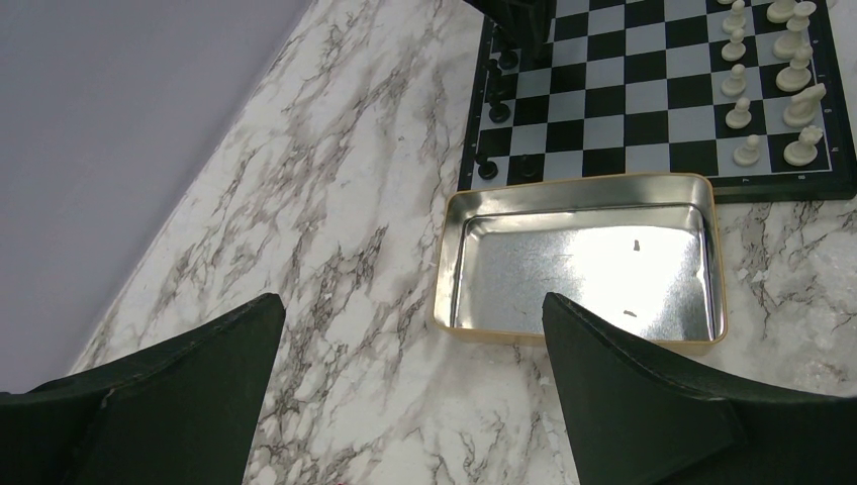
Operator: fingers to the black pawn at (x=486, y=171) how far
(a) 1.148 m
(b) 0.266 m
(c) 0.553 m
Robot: b
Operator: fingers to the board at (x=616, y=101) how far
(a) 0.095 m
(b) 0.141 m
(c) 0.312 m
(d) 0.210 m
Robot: c
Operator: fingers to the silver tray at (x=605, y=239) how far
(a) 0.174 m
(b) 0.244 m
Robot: b
